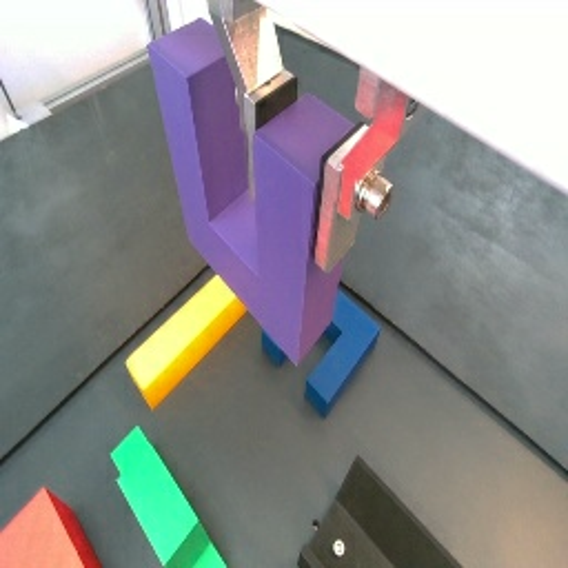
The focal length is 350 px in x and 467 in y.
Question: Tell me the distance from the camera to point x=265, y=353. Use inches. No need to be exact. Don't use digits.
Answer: seventeen inches

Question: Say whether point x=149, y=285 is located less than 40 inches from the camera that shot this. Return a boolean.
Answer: true

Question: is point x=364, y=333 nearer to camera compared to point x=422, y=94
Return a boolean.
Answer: false

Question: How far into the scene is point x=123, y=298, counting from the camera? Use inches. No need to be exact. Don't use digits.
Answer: seventeen inches

